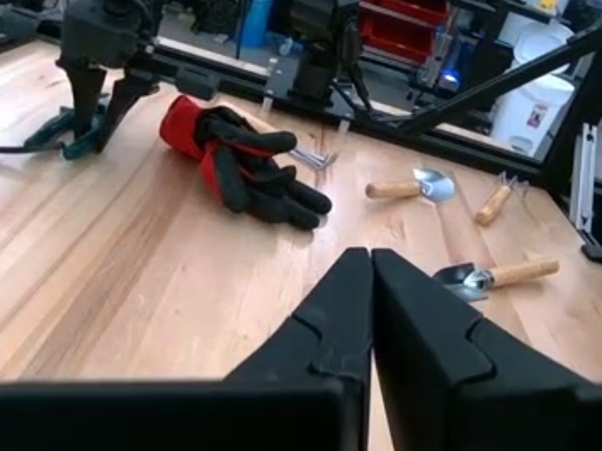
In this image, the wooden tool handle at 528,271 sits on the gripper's right.
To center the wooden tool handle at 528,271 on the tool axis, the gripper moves 178 millimeters to the right and 195 millimeters down.
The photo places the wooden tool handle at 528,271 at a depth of 507 millimeters.
